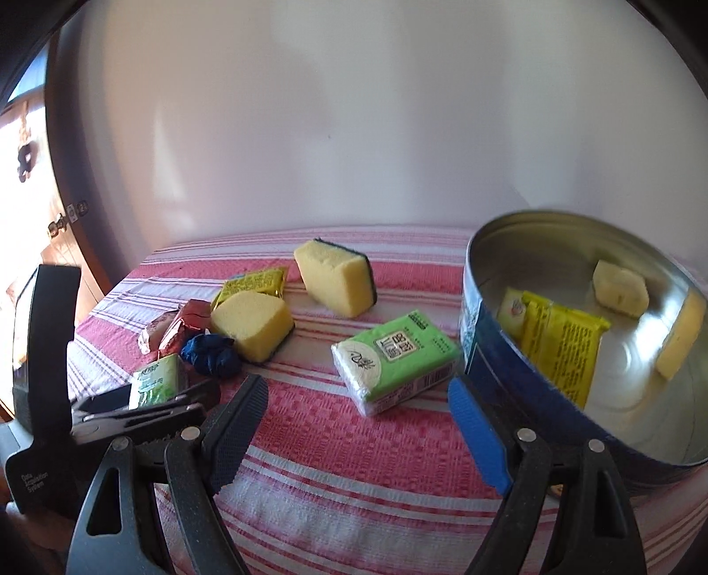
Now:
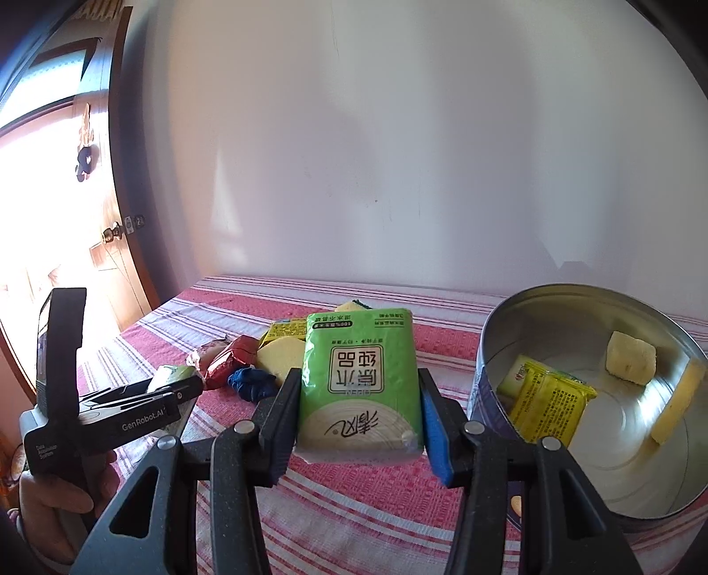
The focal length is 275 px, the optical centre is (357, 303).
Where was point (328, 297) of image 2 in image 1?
[284, 246]
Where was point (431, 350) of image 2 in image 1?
[409, 287]
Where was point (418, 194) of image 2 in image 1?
[376, 125]
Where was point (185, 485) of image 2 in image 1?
on the gripper
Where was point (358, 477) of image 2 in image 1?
[353, 450]
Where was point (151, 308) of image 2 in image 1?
[104, 295]
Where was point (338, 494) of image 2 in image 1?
[333, 475]
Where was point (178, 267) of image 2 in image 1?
[126, 247]
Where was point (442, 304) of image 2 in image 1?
[412, 239]
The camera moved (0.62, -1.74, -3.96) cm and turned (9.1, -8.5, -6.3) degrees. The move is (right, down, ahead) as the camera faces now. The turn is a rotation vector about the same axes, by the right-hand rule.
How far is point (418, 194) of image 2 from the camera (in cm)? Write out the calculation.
Same point in image 1: (376, 125)
Lens distortion: too large to triangulate
Estimated depth ~ 35.3 cm
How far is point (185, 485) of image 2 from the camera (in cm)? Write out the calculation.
Same point in image 1: it moves with the camera, so can't triangulate
Estimated depth ~ 5.4 cm
